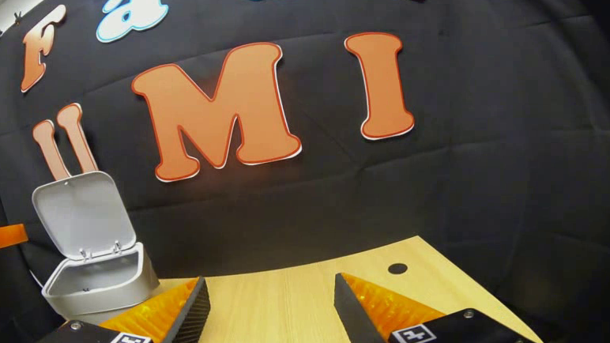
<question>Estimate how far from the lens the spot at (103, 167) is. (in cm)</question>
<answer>about 51.5 centimeters</answer>
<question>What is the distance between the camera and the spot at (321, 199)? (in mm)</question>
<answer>about 642 millimeters</answer>
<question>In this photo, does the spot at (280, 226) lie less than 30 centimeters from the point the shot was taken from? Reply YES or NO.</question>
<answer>NO</answer>
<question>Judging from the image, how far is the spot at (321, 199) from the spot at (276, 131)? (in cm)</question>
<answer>about 22.2 centimeters</answer>
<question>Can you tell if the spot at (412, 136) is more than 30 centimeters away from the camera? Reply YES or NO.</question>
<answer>YES</answer>
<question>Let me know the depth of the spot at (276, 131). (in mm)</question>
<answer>about 578 millimeters</answer>
